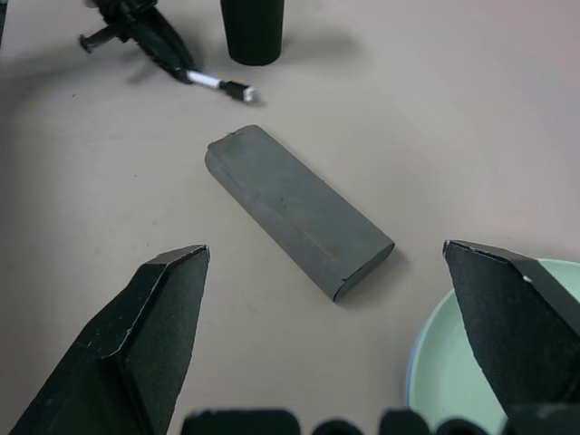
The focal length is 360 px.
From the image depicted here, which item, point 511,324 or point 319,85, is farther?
point 319,85

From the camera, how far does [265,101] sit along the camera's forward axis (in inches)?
13.25

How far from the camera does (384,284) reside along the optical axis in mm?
235

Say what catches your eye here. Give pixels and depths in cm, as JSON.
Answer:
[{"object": "case", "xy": [295, 210], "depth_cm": 23.3}]

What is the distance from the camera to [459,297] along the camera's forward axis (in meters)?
0.096

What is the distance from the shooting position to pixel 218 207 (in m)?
0.268

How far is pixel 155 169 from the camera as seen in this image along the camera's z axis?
28.8 centimetres

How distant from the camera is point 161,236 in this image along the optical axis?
252 mm

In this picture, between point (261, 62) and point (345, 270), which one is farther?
point (261, 62)

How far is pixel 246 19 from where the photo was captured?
334 mm

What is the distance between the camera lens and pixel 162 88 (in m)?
0.348

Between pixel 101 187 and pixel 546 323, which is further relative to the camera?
pixel 101 187

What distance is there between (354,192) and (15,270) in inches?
9.56

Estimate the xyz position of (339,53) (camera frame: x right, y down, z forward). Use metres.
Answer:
(0.060, -0.181, 0.389)

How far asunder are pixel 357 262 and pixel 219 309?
90 millimetres

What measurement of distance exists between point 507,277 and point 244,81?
32.9cm

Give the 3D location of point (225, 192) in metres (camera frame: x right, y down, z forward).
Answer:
(-0.046, -0.020, 0.277)

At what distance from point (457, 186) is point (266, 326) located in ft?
0.613
